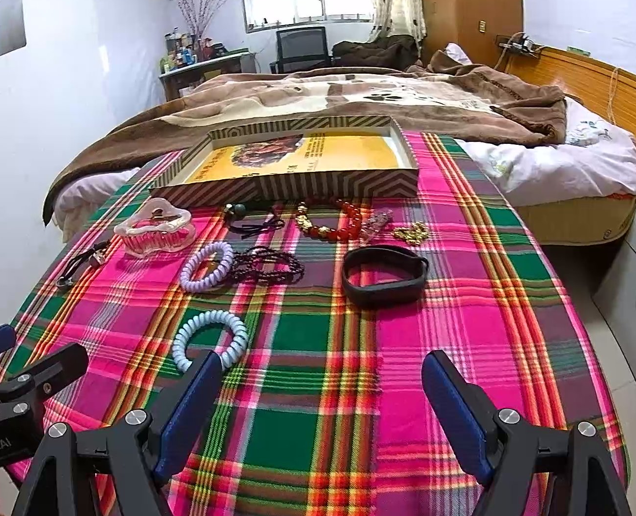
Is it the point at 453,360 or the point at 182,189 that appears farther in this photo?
the point at 182,189

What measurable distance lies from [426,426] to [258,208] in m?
0.270

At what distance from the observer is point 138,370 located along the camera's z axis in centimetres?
17.8

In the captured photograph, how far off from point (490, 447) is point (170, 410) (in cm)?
9.0

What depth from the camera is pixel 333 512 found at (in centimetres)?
10.9

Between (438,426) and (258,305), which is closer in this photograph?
(438,426)

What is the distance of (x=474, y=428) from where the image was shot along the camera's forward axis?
0.217 ft

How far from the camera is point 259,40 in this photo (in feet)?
7.074

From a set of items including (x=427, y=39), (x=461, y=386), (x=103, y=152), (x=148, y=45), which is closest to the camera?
(x=461, y=386)

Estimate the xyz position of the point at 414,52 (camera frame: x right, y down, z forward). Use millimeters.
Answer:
(784, -1718, 1990)

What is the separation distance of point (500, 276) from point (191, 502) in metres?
0.272

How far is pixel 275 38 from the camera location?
2.149 metres

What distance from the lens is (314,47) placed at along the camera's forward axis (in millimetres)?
2147

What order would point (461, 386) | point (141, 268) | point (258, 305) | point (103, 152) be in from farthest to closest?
point (103, 152) → point (141, 268) → point (258, 305) → point (461, 386)

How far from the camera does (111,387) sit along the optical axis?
167 mm

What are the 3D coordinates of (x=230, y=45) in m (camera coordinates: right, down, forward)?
(-0.784, -1.930, 2.158)

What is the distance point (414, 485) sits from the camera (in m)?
0.115

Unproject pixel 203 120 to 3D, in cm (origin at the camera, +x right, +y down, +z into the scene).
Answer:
(-34.8, -42.5, 81.1)

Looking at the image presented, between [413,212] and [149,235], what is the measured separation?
268mm

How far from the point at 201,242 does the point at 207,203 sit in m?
0.074

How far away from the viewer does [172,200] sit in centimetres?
34.3

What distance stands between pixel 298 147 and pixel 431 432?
0.429 m

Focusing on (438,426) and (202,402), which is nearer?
(202,402)
